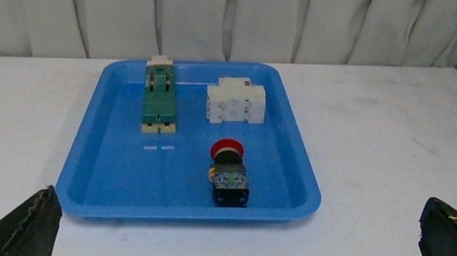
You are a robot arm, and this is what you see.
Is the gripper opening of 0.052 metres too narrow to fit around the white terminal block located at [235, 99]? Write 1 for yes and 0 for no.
1
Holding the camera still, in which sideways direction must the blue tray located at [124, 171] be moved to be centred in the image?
right
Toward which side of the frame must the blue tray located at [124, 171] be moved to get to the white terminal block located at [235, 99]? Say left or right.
right
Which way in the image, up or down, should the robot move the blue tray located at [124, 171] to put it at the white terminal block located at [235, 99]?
up
